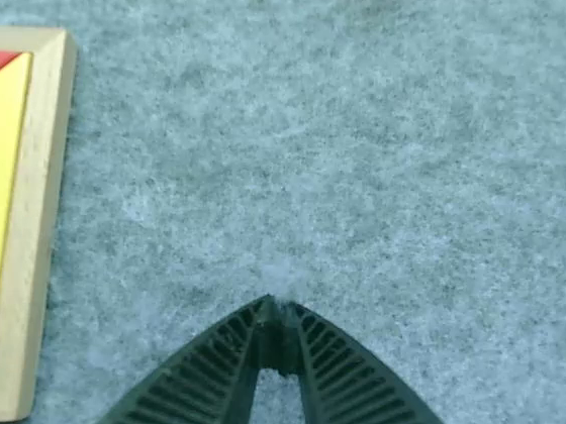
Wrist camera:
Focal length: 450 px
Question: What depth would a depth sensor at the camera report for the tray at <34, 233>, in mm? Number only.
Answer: 138

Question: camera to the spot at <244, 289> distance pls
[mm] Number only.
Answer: 142

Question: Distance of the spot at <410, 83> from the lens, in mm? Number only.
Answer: 158

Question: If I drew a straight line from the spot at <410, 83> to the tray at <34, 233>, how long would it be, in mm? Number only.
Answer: 129

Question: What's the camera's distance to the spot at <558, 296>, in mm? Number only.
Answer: 141

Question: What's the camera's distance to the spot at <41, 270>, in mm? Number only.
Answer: 140

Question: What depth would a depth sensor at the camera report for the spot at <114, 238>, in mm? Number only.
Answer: 146

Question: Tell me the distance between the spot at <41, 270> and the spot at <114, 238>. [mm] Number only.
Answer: 22

